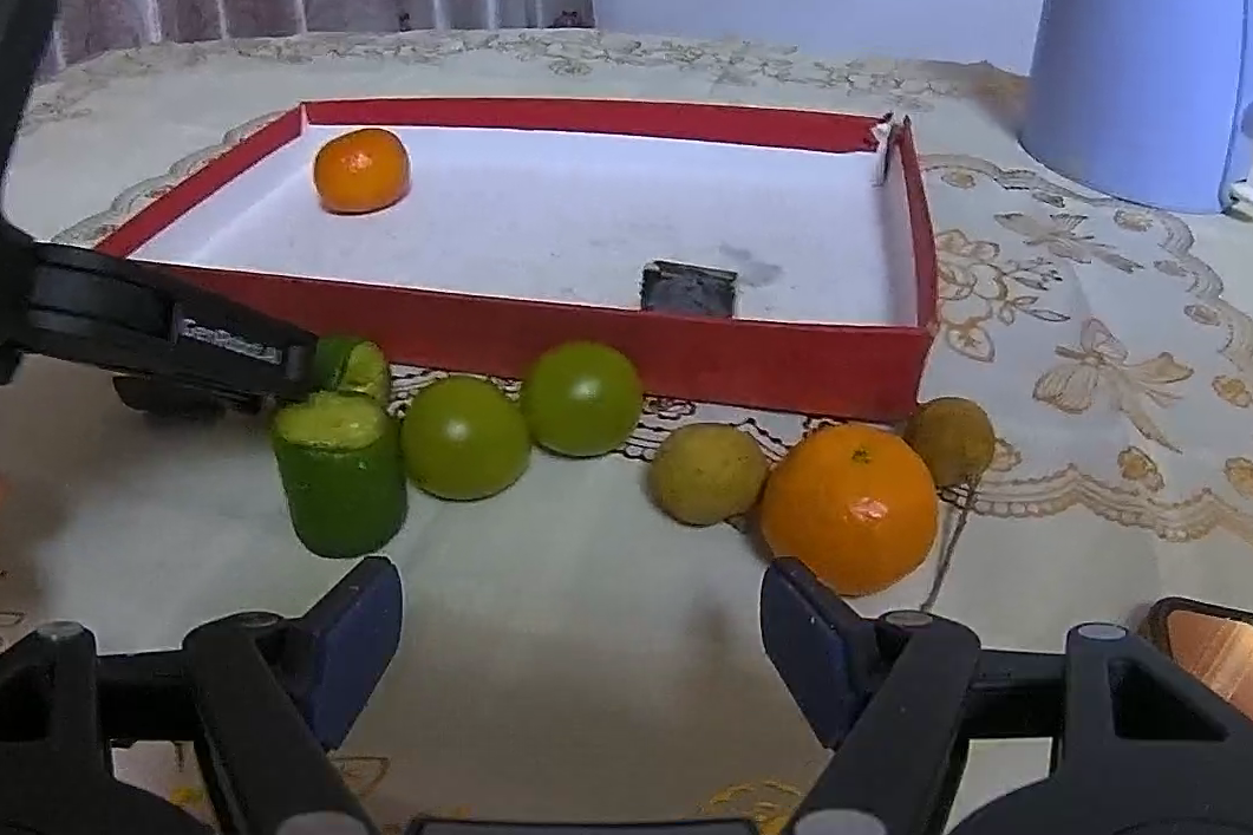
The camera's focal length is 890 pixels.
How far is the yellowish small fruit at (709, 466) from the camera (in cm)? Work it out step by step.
Real size ≈ 2.9 cm
Edge pixels: (681, 524), (730, 426)
Size in pixels = sqrt((730 - 681)^2 + (524 - 426)^2) = 110 px
Distance from the camera = focal length * real size / size in pixels = 890 * 2.9 / 110 = 23.5 cm
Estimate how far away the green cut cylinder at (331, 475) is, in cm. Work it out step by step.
Real size ≈ 3.3 cm
Edge pixels: (281, 484), (403, 463)
Size in pixels = sqrt((403 - 281)^2 + (484 - 463)^2) = 124 px
Distance from the camera = focal length * real size / size in pixels = 890 * 3.3 / 124 = 23.7 cm
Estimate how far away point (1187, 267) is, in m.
0.356
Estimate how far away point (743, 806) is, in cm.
16.4
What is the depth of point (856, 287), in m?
0.334
